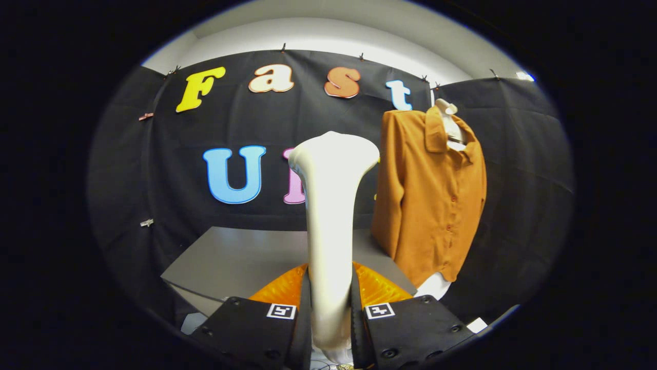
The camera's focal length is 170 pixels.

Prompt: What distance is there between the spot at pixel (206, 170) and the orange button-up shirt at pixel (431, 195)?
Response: approx. 35.8 inches

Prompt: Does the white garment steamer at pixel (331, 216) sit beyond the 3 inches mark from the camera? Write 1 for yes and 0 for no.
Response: 1

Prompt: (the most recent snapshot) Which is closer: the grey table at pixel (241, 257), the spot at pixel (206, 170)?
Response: the grey table at pixel (241, 257)

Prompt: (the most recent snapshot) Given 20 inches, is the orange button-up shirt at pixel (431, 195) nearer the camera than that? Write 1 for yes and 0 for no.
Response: 1

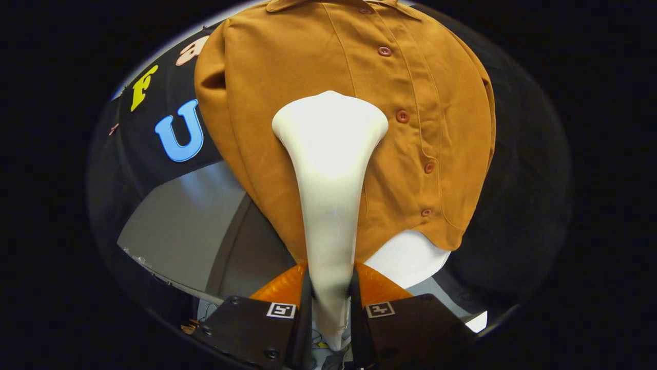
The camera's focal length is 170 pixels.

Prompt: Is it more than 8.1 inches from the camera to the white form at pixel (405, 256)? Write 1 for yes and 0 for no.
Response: 1

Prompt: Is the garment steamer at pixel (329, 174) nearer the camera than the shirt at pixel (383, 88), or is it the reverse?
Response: the garment steamer

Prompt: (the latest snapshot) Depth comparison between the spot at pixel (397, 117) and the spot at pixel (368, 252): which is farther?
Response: the spot at pixel (368, 252)

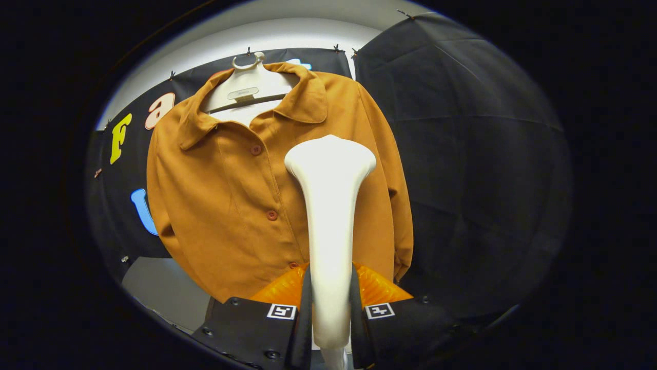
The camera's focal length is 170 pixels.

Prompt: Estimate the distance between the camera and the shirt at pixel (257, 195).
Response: approx. 8.3 inches

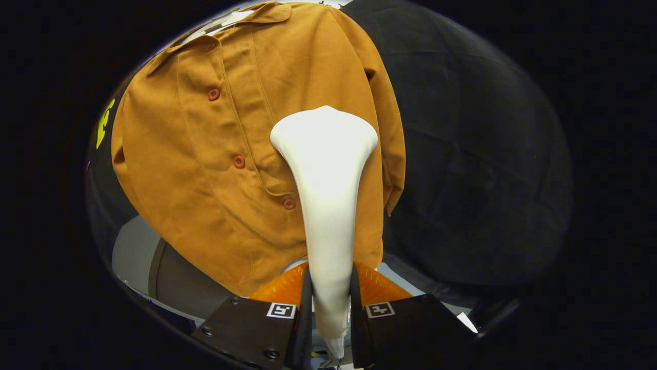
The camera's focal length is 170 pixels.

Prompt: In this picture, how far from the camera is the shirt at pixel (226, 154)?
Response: approx. 6.2 inches

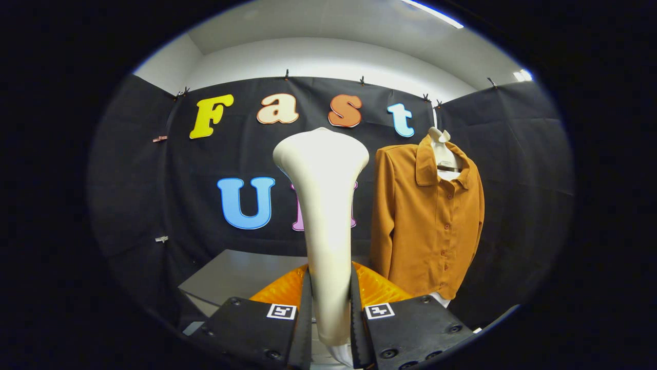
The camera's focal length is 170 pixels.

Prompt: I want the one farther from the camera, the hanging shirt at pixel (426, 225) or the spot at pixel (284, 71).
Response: the spot at pixel (284, 71)

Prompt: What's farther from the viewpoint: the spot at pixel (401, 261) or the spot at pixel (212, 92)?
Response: the spot at pixel (212, 92)

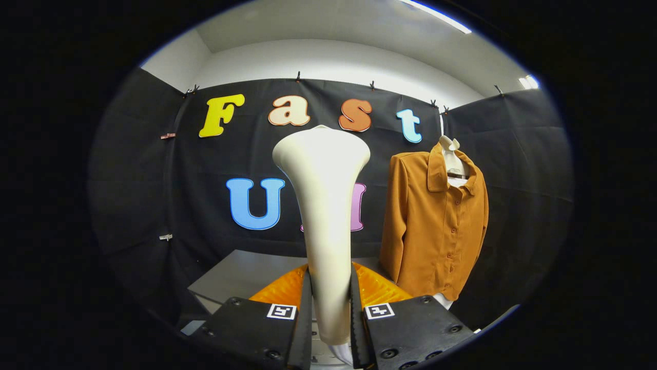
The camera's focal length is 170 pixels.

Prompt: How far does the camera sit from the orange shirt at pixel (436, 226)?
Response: approx. 15.5 inches

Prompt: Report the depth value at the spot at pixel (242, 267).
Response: approx. 15.8 inches

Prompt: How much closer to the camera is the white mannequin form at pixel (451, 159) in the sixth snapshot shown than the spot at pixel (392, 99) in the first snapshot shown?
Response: 17.2 inches

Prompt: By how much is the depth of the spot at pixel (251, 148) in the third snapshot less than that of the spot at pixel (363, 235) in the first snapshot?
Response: 11.0 inches

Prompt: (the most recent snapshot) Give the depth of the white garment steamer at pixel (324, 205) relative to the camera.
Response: approx. 4.3 inches

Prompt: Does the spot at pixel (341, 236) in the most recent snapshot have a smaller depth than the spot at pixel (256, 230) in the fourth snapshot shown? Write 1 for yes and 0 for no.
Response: 1

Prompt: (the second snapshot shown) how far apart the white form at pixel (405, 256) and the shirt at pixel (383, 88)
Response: approx. 12.7 inches

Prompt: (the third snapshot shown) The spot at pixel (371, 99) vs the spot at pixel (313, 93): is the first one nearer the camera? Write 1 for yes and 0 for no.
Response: 0

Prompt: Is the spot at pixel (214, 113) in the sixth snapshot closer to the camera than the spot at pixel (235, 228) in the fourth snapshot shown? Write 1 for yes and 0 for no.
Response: 0

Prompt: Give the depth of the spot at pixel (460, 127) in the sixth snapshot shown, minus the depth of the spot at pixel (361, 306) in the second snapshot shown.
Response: 33.6 inches

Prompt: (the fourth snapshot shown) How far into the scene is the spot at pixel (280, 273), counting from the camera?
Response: approx. 9.9 inches

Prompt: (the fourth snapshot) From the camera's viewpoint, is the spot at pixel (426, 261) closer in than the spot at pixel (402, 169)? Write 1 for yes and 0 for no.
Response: 0

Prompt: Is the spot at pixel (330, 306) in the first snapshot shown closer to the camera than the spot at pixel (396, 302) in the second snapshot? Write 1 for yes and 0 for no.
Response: 0

